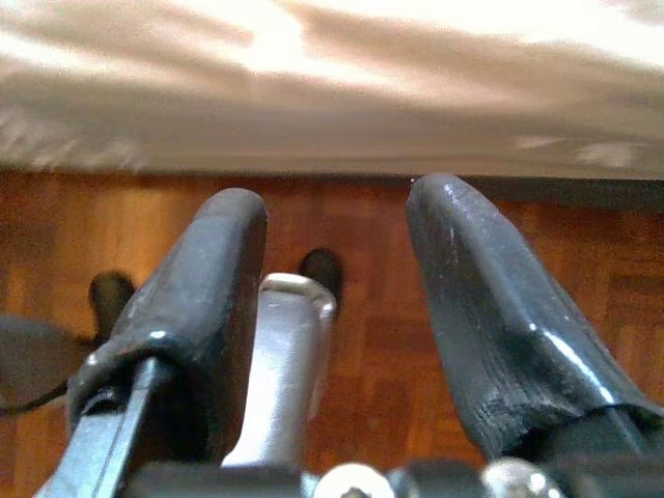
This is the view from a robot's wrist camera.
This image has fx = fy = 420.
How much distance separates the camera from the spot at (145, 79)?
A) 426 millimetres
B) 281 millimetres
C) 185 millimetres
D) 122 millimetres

B

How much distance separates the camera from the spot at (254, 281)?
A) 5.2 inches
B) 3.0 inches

B

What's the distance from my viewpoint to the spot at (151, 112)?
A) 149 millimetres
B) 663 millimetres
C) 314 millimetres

C

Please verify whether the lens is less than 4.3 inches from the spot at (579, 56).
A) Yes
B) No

B

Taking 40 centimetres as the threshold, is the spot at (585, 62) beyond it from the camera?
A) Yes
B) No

B

